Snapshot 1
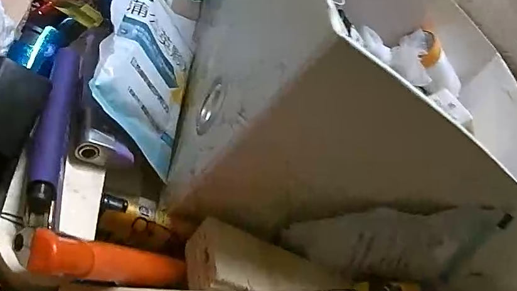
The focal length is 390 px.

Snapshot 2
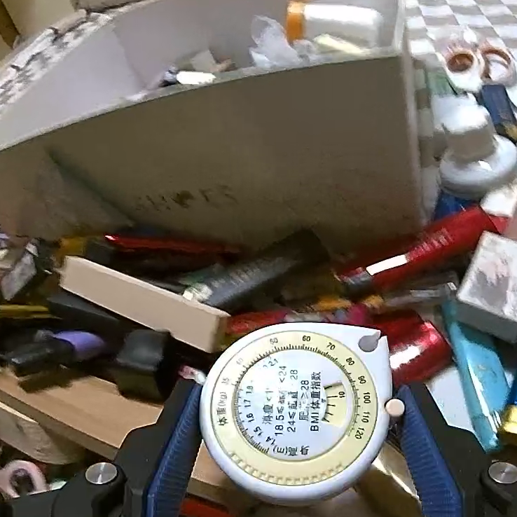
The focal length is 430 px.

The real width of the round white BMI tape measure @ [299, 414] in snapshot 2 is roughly 5.0 centimeters.
